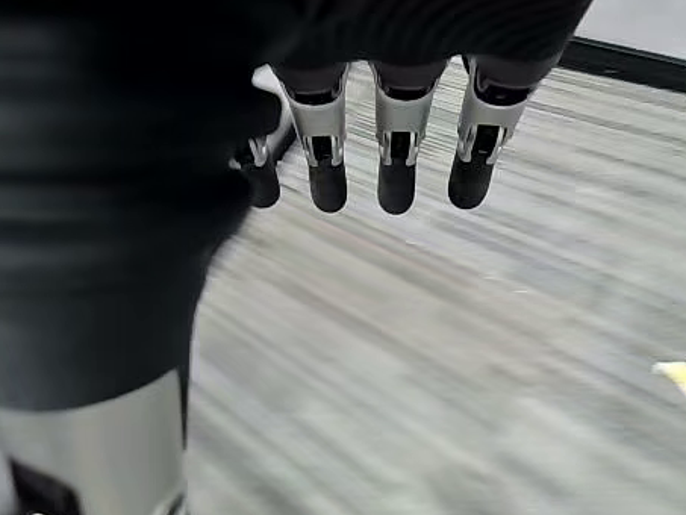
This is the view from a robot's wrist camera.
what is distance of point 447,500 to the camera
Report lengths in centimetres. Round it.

58 centimetres

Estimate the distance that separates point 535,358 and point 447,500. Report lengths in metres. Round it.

0.22 metres

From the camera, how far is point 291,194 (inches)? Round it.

36 inches

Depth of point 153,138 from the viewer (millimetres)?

59 millimetres

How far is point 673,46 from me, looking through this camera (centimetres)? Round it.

73 centimetres

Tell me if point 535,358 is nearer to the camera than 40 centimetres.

no

